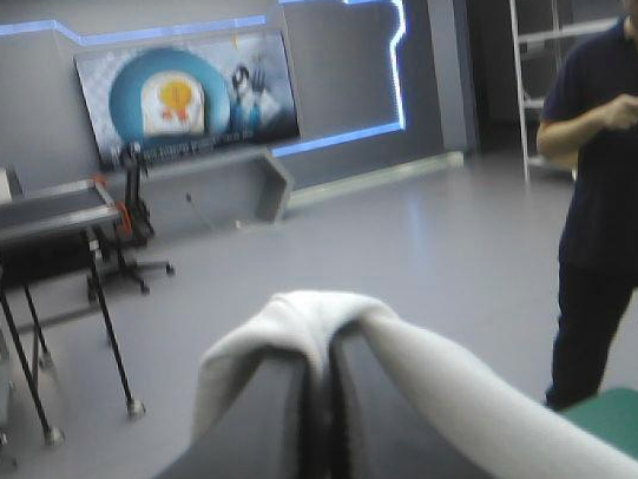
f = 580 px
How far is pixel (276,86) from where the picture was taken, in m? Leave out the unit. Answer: 5.702
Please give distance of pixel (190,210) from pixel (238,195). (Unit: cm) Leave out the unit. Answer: 50.7
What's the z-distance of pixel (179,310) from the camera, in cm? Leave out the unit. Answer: 405.0
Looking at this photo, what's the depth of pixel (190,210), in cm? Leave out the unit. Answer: 575.6
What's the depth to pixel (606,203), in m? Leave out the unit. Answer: 1.431
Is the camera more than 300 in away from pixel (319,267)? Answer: nope
